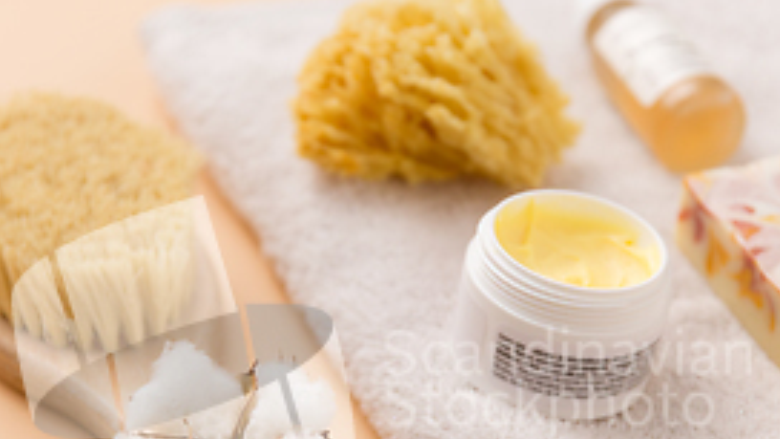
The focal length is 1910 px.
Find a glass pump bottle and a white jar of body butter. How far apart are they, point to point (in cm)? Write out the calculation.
Glass pump bottle: pixel (658, 78), depth: about 67.9 cm
White jar of body butter: pixel (563, 302), depth: about 55.6 cm
Difference in the image plane: about 9.6 cm
Depth difference = 67.9 - 55.6 = 12.3 cm
Distance = sqrt(difference in the image plane^2 + depth difference^2) = sqrt(9.6^2 + 12.3^2) = 15.6 cm
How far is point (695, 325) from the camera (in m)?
0.62
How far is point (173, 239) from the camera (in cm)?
57.8
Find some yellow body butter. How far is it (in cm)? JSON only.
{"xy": [577, 242], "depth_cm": 59.4}
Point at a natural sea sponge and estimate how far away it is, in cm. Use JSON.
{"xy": [431, 93], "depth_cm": 64.0}
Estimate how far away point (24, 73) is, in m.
0.74
